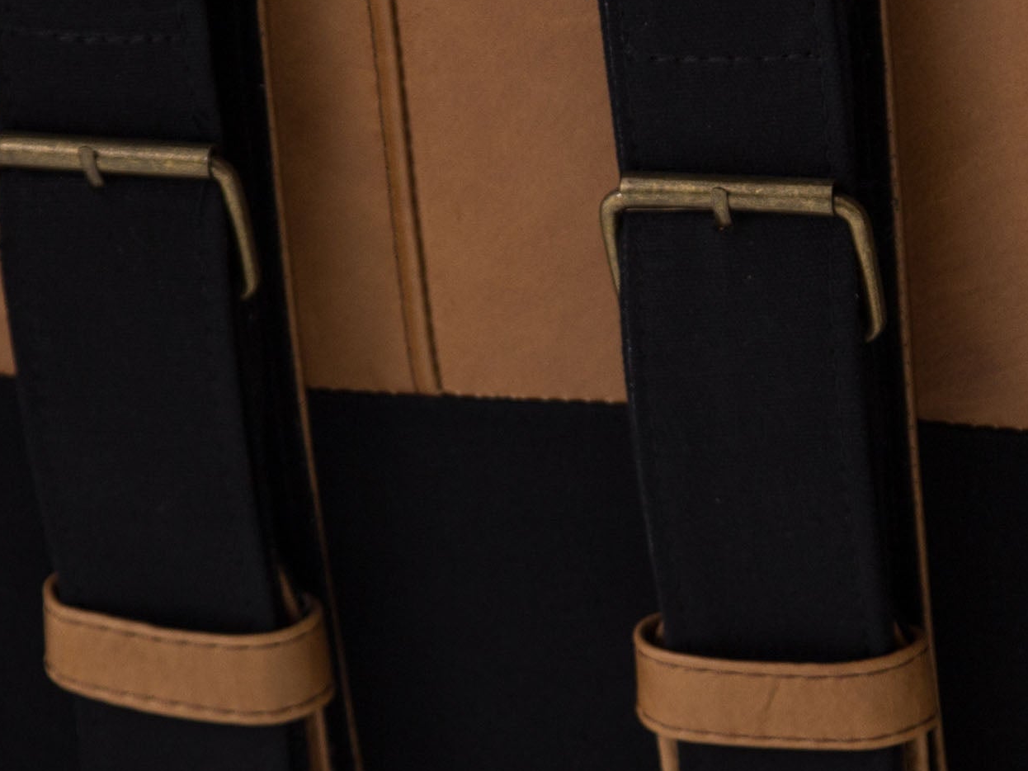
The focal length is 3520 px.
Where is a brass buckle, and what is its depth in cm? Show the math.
Pixel: (748, 204)
Edges: (616, 186), (876, 251)
Apparent size = sqrt((876 - 616)**2 + (251 - 186)**2) = 268 px
Actual size ~ 4.2 cm
Depth = focal length * actual size / apparent size = 3520 * 4.2 / 268 = 55.2 cm
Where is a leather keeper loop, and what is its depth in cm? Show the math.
Pixel: (785, 699)
Edges: (640, 692), (934, 706)
Apparent size = sqrt((934 - 640)**2 + (706 - 692)**2) = 294 px
Actual size ~ 4.8 cm
Depth = focal length * actual size / apparent size = 3520 * 4.8 / 294 = 57.5 cm
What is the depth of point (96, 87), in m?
0.581
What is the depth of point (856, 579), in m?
0.571
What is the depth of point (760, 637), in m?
0.579
